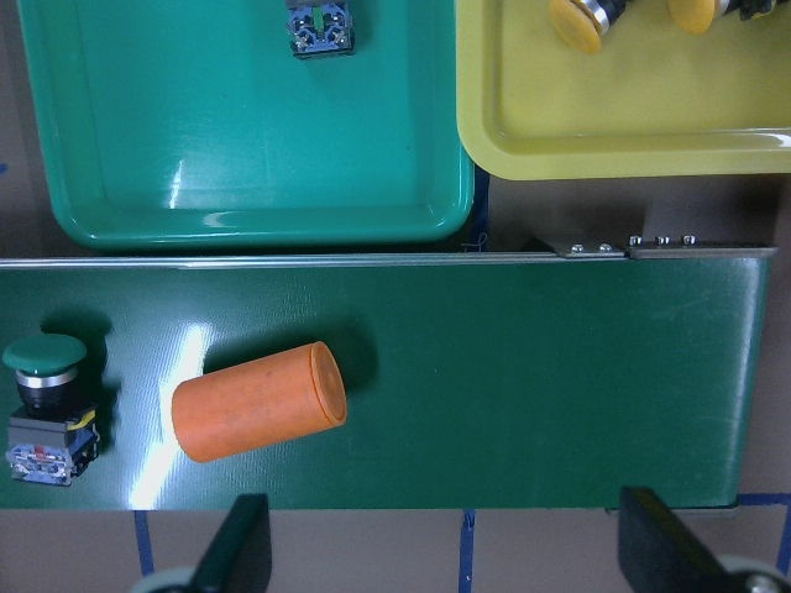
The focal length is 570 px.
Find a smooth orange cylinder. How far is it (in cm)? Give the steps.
Pixel: (284, 395)
Edge pixels: (175, 427), (341, 380)
Apparent span = sqrt((341 - 175)**2 + (427 - 380)**2) = 173 px
Physical span ~ 8.9 cm
Distance from the camera = focal length * physical span / apparent span = 570 * 8.9 / 173 = 29.3 cm
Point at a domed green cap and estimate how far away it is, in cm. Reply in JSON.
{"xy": [45, 355], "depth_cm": 30.5}
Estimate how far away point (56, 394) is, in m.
0.306
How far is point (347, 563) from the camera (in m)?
0.436
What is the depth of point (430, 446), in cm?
33.1
